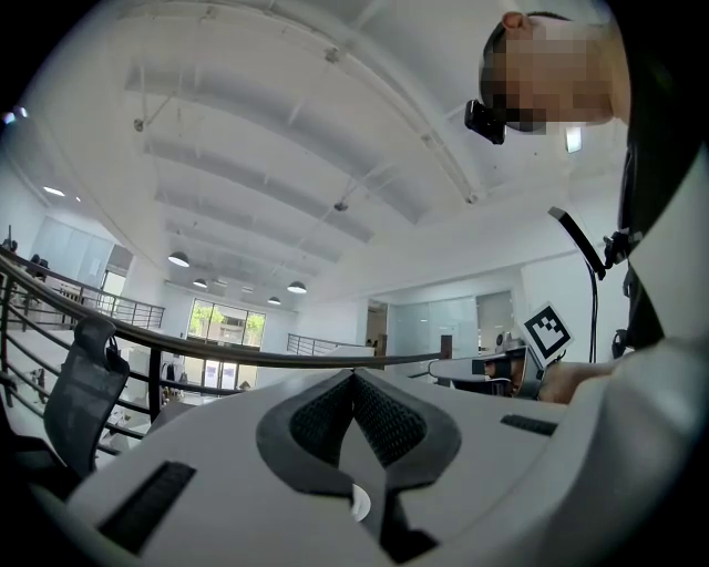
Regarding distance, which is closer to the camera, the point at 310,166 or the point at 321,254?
the point at 310,166

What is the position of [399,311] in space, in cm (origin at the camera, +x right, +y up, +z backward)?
(159.8, -99.5, -607.2)

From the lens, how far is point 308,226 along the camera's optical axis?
4.44 metres

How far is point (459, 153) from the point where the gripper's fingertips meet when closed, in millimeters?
2973

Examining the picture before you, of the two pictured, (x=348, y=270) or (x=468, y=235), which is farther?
(x=348, y=270)

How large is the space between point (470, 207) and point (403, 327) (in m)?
4.34

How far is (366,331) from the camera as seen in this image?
16.673 feet

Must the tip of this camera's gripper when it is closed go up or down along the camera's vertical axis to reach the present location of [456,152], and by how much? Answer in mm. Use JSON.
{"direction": "up", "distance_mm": 1953}

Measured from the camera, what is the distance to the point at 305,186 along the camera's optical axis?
3.17m

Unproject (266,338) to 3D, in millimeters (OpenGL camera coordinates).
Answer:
(-4083, -2423, -6874)

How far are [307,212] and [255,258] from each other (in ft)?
10.42

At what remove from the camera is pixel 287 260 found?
609.7 cm

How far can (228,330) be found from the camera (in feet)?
20.17

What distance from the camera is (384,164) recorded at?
230.6 cm

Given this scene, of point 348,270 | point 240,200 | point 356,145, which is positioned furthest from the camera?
point 348,270

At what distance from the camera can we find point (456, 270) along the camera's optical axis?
2.79 m

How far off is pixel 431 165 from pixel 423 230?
1.43 metres

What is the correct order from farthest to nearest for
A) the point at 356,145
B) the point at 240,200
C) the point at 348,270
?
the point at 348,270 > the point at 240,200 > the point at 356,145

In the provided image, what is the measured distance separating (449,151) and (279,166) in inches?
116.59

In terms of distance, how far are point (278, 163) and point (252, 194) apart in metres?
1.23

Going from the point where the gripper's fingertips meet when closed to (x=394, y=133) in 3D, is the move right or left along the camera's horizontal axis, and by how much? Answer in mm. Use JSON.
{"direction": "right", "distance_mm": 557}

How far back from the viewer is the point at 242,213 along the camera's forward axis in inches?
155.43

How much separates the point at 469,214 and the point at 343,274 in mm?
3903

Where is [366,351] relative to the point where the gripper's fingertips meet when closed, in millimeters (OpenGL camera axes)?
(217, -1498, -3619)

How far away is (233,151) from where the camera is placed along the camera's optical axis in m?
2.23

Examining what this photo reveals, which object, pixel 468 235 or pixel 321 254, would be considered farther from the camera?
pixel 321 254

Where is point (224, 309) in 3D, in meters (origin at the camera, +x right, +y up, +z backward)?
(-5.746, -1.066, -6.140)
